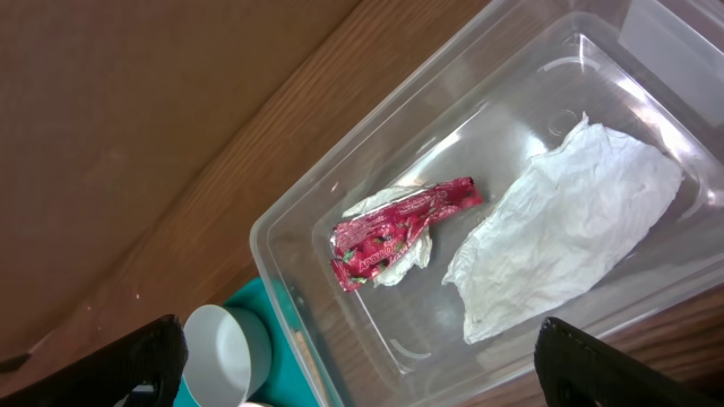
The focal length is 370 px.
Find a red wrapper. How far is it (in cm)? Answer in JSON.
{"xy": [373, 237], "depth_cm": 31.5}
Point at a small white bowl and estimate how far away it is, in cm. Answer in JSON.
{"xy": [224, 331], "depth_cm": 46.0}
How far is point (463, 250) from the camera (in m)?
0.311
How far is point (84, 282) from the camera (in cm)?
63.2
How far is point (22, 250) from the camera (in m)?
0.485
